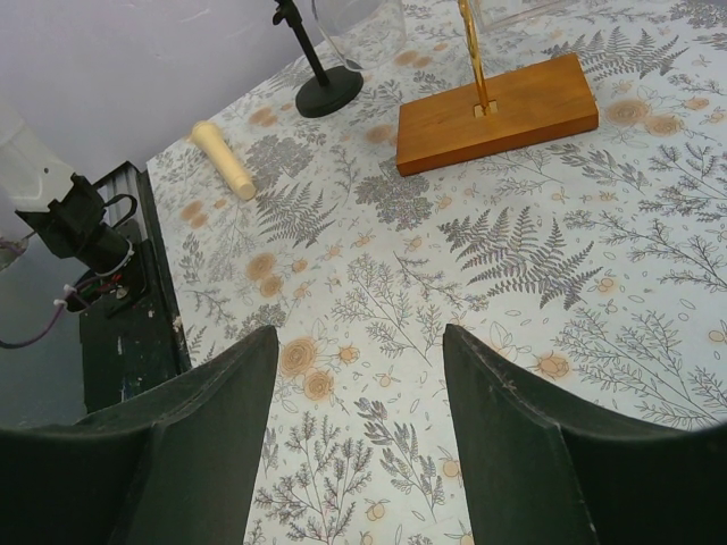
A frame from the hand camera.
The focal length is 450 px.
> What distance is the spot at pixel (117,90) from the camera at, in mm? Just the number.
784
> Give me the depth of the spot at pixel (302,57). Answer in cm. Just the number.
84.6
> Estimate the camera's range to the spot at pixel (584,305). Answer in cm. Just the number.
34.9
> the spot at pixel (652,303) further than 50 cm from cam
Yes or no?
No
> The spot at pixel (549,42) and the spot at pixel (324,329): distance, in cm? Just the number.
46.9
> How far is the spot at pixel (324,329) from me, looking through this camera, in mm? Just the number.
436
